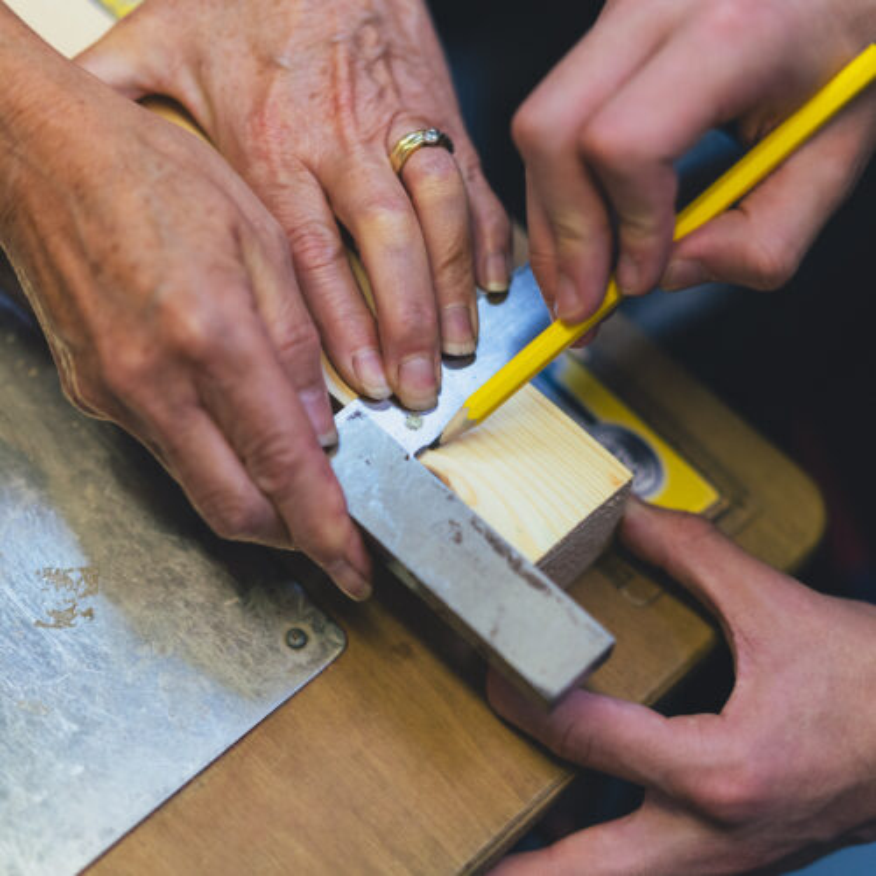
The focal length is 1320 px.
quick q: the piece of pine wood located at 528,473 under 200 mm from the cam?
1. Yes 2. No
2.

How far is the gold ring located at 417,144 from where the picture was taken?
1. 421 mm 2. 931 mm 3. 626 mm
1.

What's the depth of the spot at 37,589 in this frame?
1. 778 mm 2. 546 mm 3. 383 mm
3.

what is distance between the gold ring located at 417,144 and the spot at 370,21
1. 126 mm 2. 67 mm 3. 235 mm 4. 36 mm
2.

Depth of the spot at 214,480 from the viewer?
1. 626 mm 2. 196 mm 3. 110 mm 4. 350 mm
4.

Estimate depth: the spot at 239,100.
1. 211 mm 2. 301 mm 3. 147 mm 4. 431 mm
4.

Depth reading at the spot at 370,21?
1. 908 mm 2. 460 mm
2.

